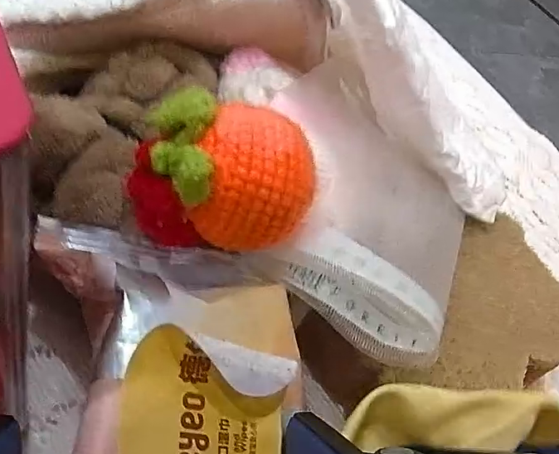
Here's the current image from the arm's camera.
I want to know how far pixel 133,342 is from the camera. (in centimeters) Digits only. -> 15.0
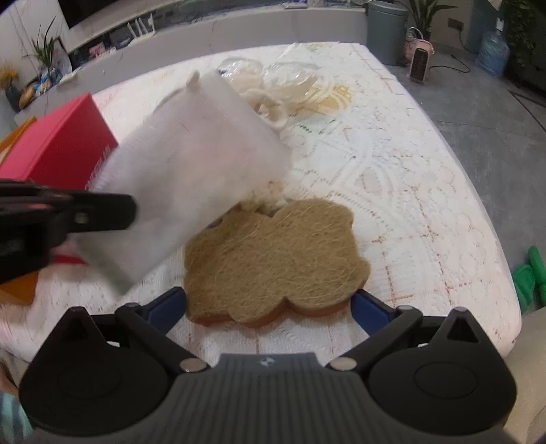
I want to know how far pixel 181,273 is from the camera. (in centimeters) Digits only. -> 18.5
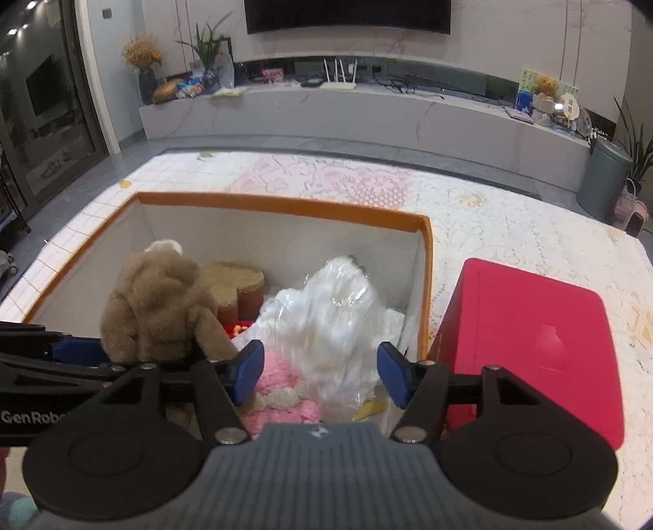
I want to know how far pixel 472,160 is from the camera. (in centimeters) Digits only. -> 141.5
